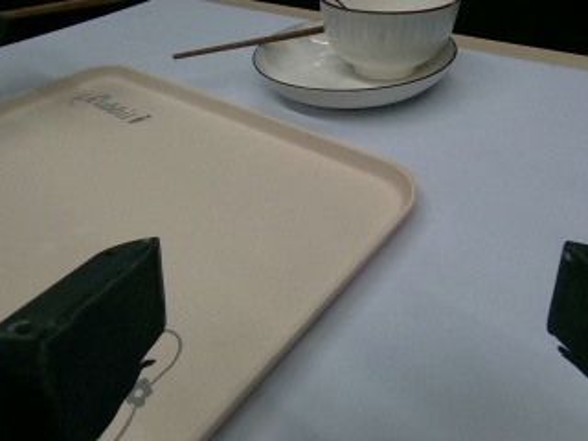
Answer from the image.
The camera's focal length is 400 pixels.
**Question:** From this vantage point, how far off is the tray at x=155, y=173?
[A] 568 millimeters
[B] 2177 millimeters
[C] 290 millimeters
[D] 1112 millimeters
**Answer:** [C]

**Question:** Tell me how far into the scene the bowl at x=390, y=33 sits, measured from the camera.
[A] 192 millimeters
[B] 299 millimeters
**Answer:** [B]

**Question:** am i right that pixel x=260, y=201 is further from camera than pixel x=388, y=101
[A] No
[B] Yes
**Answer:** [A]

**Question:** Relative to pixel x=383, y=260, how far back does pixel x=513, y=133 sit?
[A] 311 millimeters
[B] 33 millimeters
[C] 70 millimeters
[D] 148 millimeters
**Answer:** [C]

**Question:** What depth would a depth sensor at the camera report for pixel x=147, y=329?
[A] 83 millimeters
[B] 39 millimeters
[C] 18 millimeters
**Answer:** [A]

**Question:** Say how far pixel x=147, y=329 is from the tray at x=155, y=173.
[A] 66 millimeters
[B] 122 millimeters
[C] 226 millimeters
[D] 417 millimeters
**Answer:** [C]

